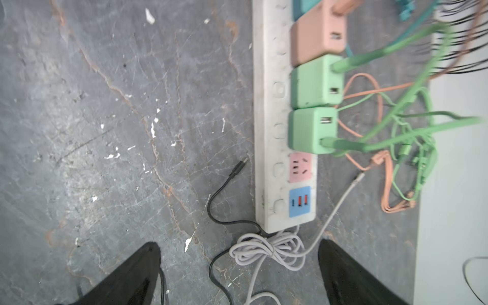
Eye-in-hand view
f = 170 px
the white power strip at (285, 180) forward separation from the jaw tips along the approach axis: 107 mm.
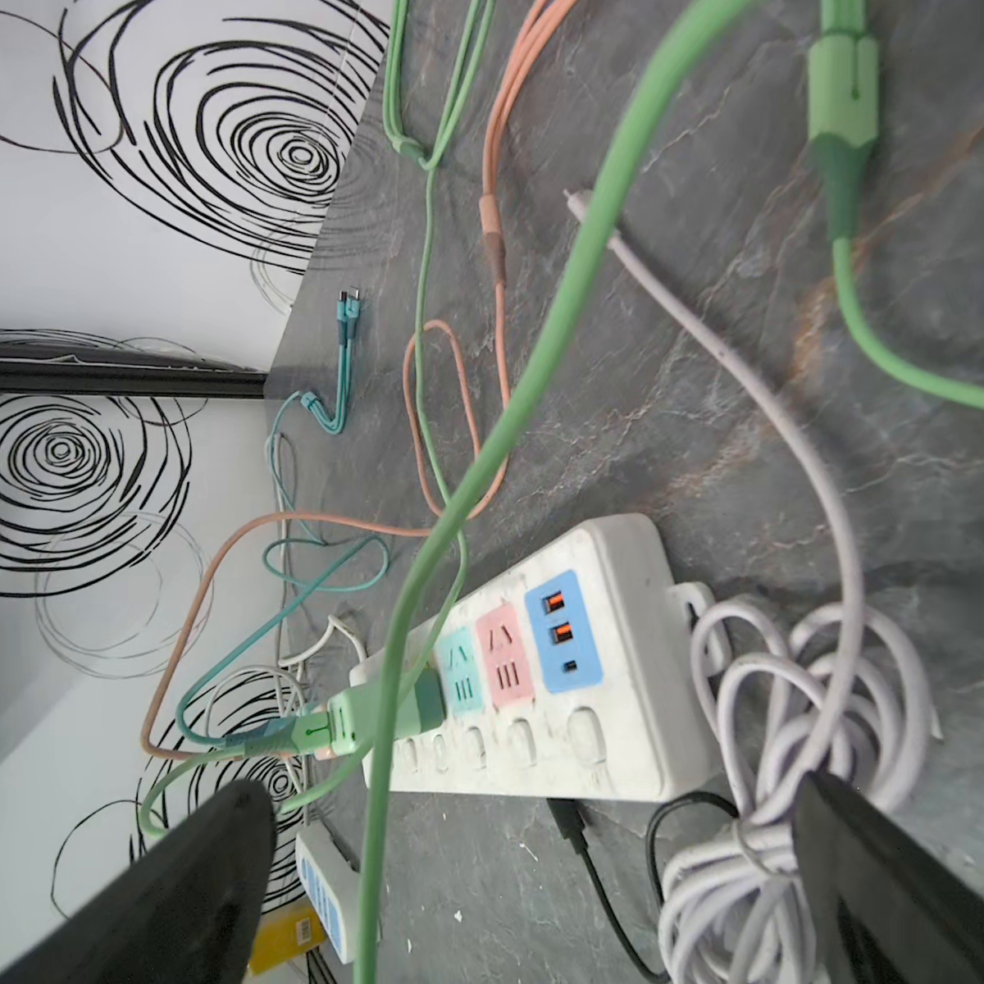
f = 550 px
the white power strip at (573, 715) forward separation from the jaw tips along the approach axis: 70 mm.
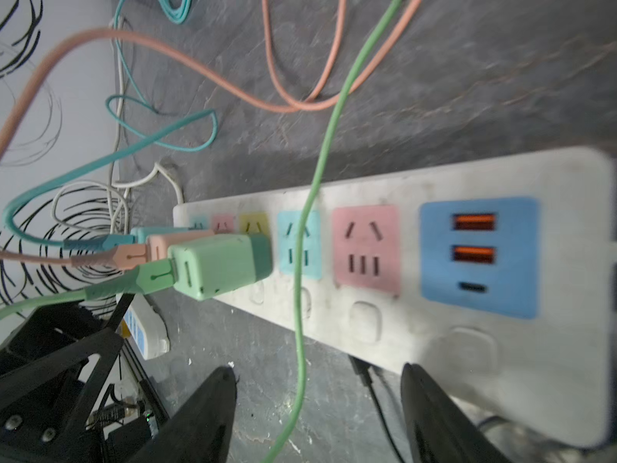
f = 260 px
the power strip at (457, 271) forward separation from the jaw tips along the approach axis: 11 mm.
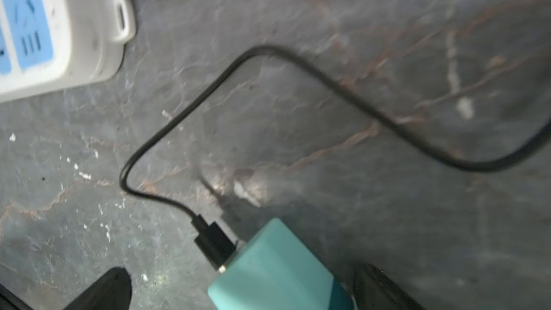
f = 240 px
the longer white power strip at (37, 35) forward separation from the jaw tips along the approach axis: 58 mm.
